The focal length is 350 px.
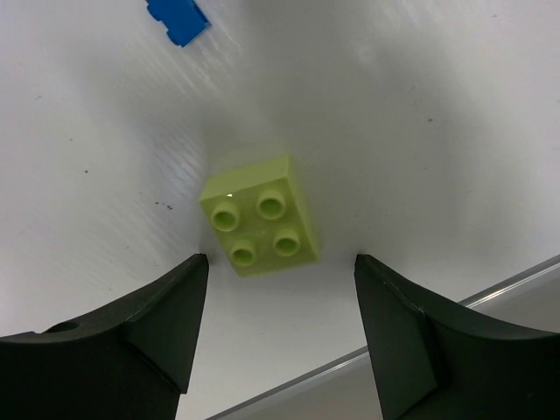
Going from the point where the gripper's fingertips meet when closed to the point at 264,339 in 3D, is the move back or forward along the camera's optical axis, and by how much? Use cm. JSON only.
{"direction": "forward", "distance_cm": 3.0}

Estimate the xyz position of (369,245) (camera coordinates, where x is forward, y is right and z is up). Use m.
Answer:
(0.144, 0.035, -0.013)

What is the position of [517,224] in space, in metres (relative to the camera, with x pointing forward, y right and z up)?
(0.136, 0.093, -0.004)

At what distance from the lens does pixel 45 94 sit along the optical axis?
0.115m

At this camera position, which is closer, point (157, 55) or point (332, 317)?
point (157, 55)

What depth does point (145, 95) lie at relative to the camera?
11.4 cm

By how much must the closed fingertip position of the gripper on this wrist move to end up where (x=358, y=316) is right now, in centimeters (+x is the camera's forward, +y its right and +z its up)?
(1.8, 3.8, -2.8)

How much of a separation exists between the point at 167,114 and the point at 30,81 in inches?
1.79

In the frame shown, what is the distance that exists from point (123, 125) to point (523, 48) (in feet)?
0.430

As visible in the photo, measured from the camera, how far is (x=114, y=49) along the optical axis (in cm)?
10.6

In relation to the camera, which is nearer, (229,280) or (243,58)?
(243,58)

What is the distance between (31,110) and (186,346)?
0.098m

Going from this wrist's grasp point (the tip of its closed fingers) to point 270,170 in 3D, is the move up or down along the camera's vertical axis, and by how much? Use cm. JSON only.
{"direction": "up", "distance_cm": 3.6}

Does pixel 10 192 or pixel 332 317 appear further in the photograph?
pixel 332 317

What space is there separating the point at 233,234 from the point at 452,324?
0.073 m

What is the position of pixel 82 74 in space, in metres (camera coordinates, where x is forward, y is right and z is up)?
(0.111, -0.066, 0.045)

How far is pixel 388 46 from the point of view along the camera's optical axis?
10.4 cm

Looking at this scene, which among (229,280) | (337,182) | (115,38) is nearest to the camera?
(115,38)

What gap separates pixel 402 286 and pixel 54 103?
0.426ft

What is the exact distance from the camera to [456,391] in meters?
0.065

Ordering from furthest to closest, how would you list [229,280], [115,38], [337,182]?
[229,280], [337,182], [115,38]

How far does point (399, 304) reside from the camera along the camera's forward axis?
0.096 metres

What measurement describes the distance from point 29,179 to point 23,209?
1.6 centimetres

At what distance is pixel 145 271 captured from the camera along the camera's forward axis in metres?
0.156

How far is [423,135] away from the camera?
11.8 centimetres

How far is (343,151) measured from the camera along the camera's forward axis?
0.122 meters

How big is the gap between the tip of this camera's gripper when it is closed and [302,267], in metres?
0.010
